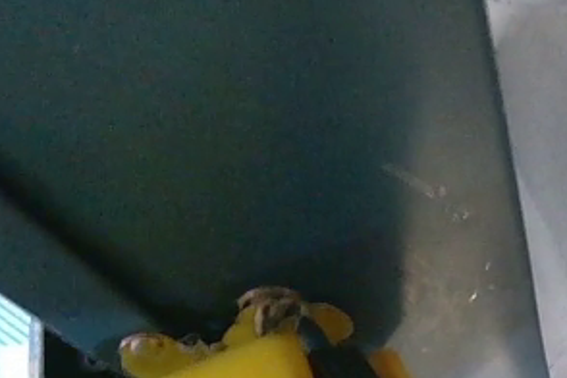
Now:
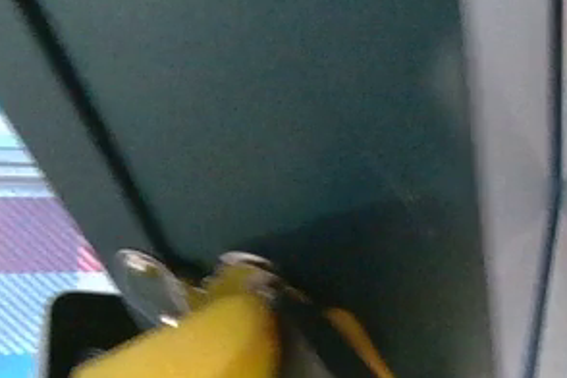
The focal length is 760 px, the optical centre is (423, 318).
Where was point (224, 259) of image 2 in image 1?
moved
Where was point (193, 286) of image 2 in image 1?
moved
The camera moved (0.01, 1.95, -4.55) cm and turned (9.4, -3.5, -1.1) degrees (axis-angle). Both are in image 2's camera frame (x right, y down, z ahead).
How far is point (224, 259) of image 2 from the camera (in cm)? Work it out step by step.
In image 1: it moved, so can't triangulate
Depth by eye ≈ 12.6 cm
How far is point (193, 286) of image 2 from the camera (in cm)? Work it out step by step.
In image 1: it moved, so can't triangulate
Depth by eye ≈ 13.1 cm
